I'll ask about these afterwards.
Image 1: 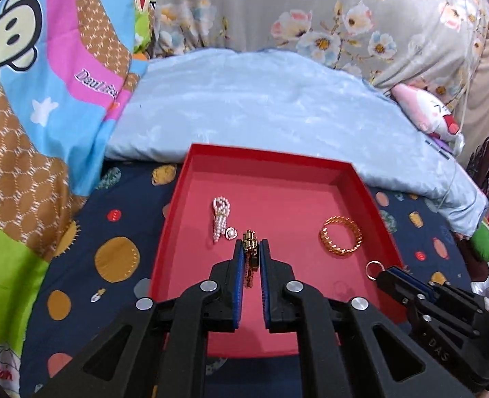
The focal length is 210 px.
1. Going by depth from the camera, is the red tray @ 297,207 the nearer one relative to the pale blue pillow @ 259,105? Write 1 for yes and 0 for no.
1
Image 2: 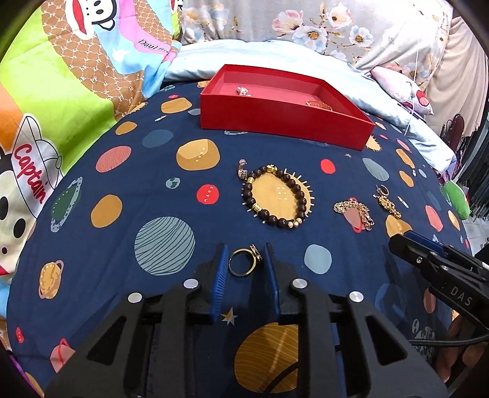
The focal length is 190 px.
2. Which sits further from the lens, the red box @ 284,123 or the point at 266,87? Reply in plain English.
Given the point at 266,87 and the red box @ 284,123, the farther one from the lens is the point at 266,87.
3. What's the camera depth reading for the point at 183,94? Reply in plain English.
The picture puts the point at 183,94 at a depth of 32.6cm.
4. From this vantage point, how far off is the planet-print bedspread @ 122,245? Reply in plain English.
Seen from the camera, the planet-print bedspread @ 122,245 lies at a depth of 12.0cm.
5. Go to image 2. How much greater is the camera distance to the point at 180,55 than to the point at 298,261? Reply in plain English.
Measured from the camera, the point at 180,55 sits behind the point at 298,261 by 36.4cm.
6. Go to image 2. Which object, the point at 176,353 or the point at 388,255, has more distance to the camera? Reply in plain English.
Of the point at 176,353 and the point at 388,255, the one with the larger depth is the point at 388,255.
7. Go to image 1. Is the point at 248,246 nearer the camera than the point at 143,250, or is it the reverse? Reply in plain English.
Between the point at 248,246 and the point at 143,250, the one that comes first in depth is the point at 248,246.
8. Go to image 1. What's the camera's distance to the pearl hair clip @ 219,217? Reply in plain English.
The pearl hair clip @ 219,217 is at a depth of 23.7cm.
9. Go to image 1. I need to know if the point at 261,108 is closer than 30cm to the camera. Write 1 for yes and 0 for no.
0
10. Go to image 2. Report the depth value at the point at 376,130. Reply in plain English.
The depth of the point at 376,130 is 32.6cm.
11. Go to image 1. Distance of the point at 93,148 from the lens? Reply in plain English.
From where the picture was taken, the point at 93,148 is about 25.7cm away.
